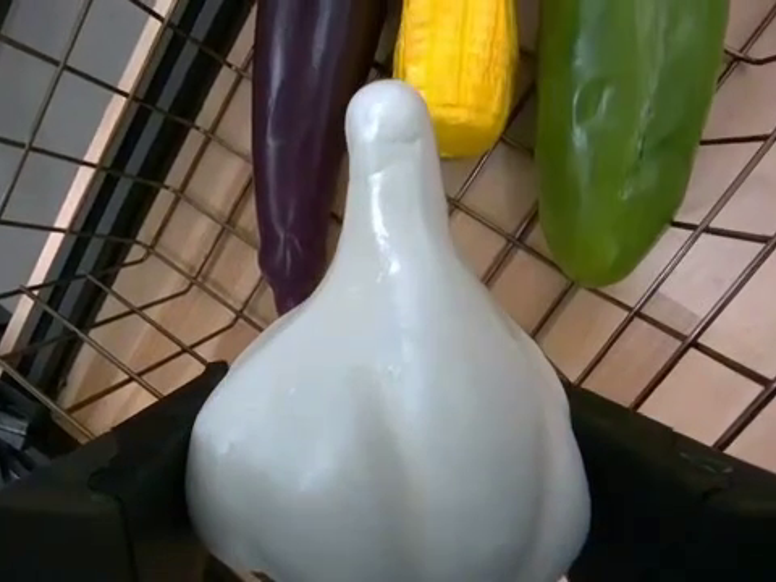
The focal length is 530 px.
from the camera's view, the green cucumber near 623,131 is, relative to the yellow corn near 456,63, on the right.
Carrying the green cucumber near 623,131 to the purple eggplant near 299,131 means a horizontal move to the left in the frame.
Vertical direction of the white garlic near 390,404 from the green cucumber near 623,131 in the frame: down
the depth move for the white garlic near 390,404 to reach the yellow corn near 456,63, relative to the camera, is farther
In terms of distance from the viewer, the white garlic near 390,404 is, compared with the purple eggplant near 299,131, closer.
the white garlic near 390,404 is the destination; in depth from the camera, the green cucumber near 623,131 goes closer
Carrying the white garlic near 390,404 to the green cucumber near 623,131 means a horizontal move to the right in the frame.
